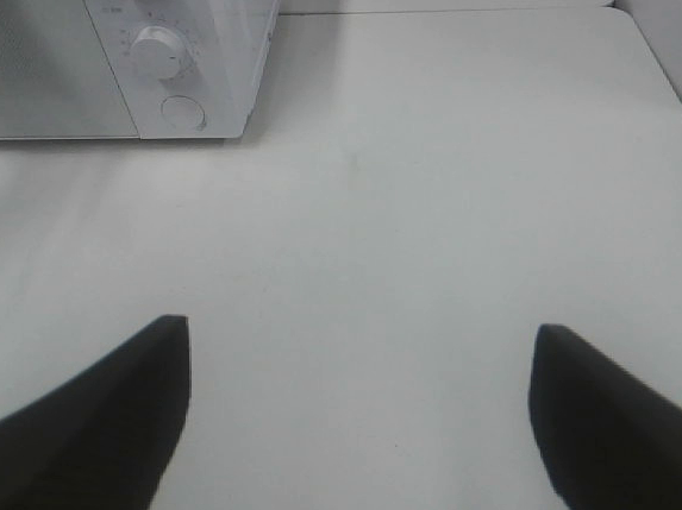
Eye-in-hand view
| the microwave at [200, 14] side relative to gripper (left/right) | left |
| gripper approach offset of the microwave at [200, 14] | 36.7 centimeters |
